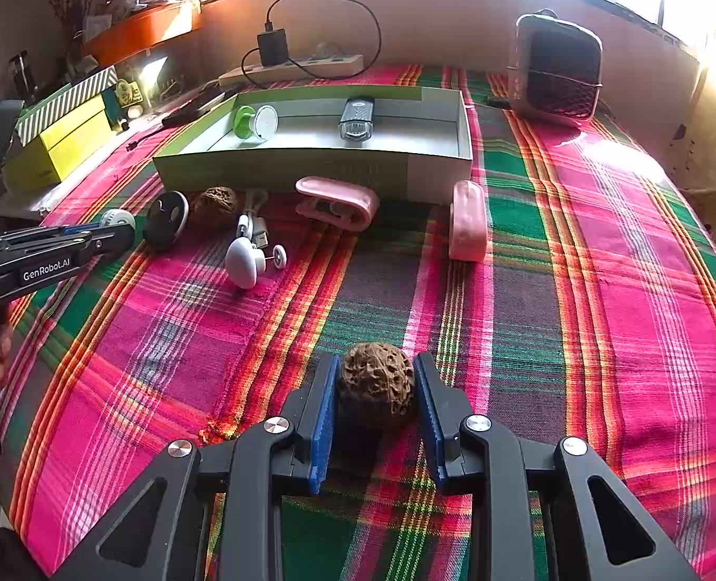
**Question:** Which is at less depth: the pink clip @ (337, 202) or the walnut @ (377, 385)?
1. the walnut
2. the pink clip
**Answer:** 1. the walnut

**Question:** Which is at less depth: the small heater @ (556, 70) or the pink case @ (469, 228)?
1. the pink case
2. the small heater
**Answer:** 1. the pink case

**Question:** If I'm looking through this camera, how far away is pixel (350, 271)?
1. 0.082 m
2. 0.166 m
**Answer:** 2. 0.166 m

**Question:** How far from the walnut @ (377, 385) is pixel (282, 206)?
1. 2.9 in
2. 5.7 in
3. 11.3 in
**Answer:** 2. 5.7 in

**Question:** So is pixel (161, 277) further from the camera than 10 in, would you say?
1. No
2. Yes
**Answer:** 1. No

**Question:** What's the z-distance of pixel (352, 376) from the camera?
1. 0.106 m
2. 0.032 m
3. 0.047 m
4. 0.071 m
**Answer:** 1. 0.106 m

